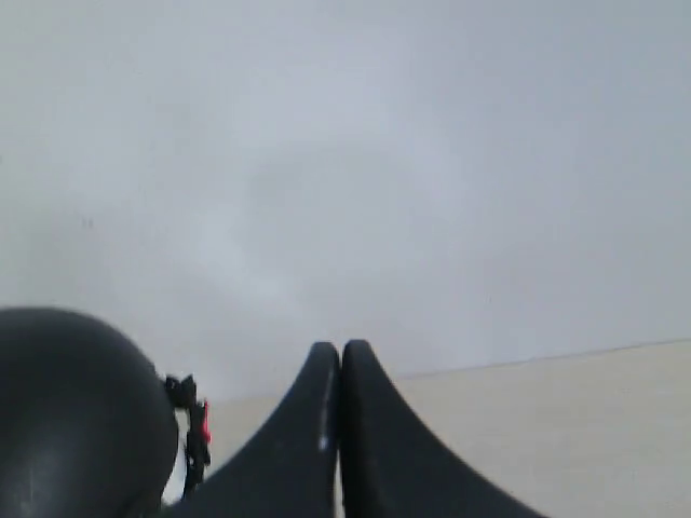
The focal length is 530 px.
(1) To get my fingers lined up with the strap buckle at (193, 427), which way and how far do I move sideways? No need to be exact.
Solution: Left 11 cm
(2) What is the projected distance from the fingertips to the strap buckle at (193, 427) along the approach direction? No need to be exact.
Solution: Approximately 22 cm
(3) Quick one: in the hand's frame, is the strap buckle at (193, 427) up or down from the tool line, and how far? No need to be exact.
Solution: Down 20 cm
